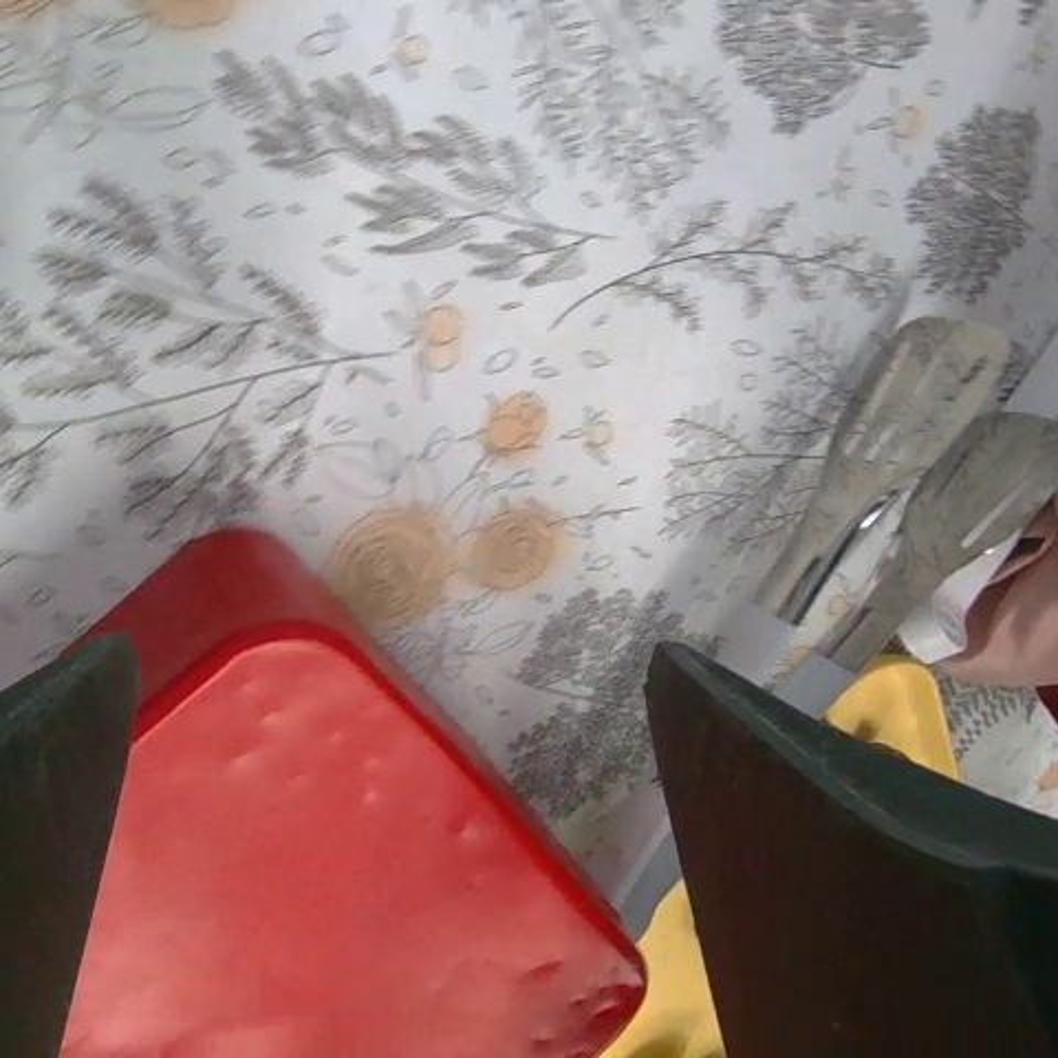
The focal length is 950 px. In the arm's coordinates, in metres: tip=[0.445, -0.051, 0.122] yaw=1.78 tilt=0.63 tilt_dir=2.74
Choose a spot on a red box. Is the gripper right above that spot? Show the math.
Red box: at (349, 913)
Where the gripper would land: (230, 465)
Offset right in the image ~ 0.008 m
Offset up in the image ~ -0.099 m
Image right, in the arm's axes = (cos(yaw), sin(yaw)) = (cos(1.78), sin(1.78)) = (-0.208, 0.978)
Image up, in the arm's axes = (-sin(yaw), cos(yaw)) = (-0.978, -0.208)
Move = offset right * image right + offset up * image up = 0.008 * (-0.208, 0.978) + (-0.099) * (-0.978, -0.208) = (0.095, 0.028) m
Goal = tip + move = (0.445, -0.051) + (0.095, 0.028) = (0.540, -0.023) m
Distance to move = sqrt(0.095**2 + 0.028**2) = 0.099 m
Lined up (within 0.02 m)? 0.099 >= 0.02, so no
